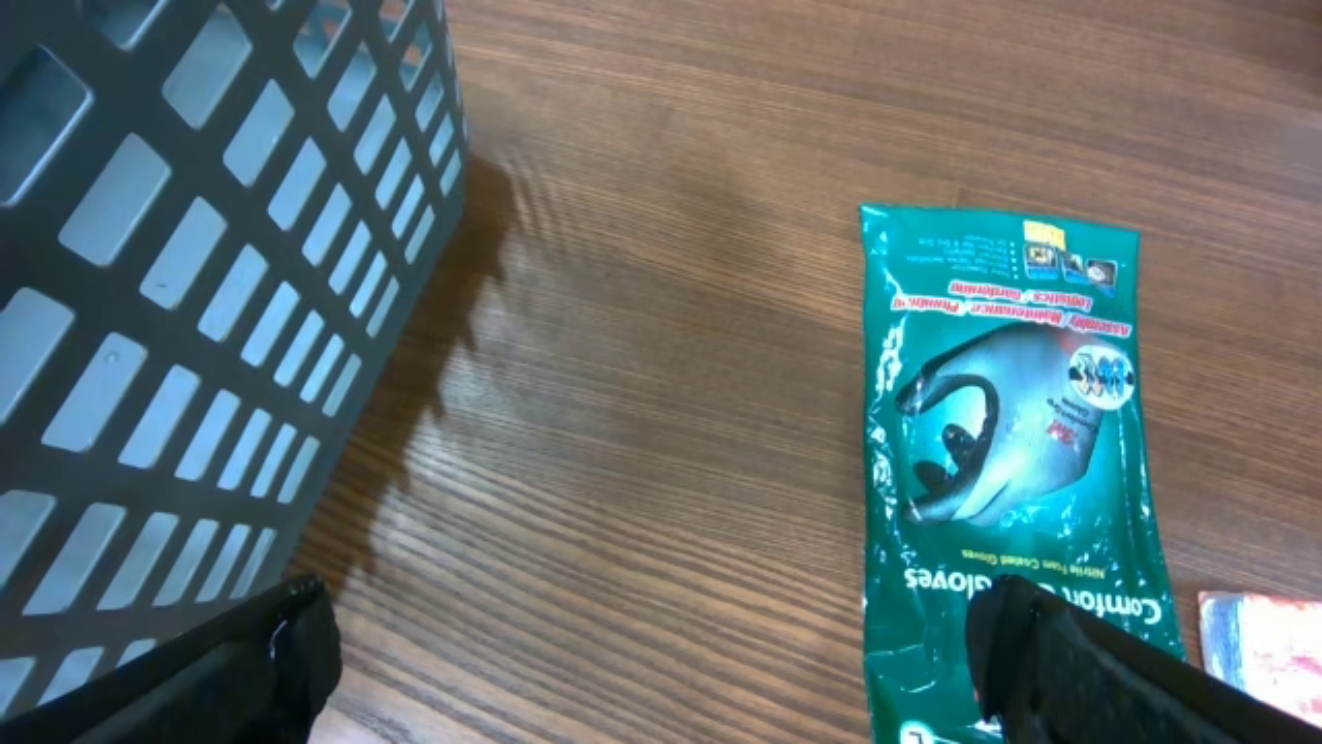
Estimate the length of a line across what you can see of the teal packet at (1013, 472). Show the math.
Actual span ~ 12.5 cm
Endpoints: (868, 474), (1147, 471)
Span in the image = sqrt((1147 - 868)**2 + (474 - 471)**2) = 279 px
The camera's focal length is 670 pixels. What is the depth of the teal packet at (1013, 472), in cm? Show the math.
Distance = focal length * actual span / span in the image = 670 * 12.5 / 279 = 30.0 cm
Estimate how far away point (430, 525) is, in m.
0.30
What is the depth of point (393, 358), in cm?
32.5
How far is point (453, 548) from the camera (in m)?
0.30
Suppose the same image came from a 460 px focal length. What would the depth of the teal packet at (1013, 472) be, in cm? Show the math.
Distance = focal length * actual span / span in the image = 460 * 12.5 / 279 = 20.6 cm
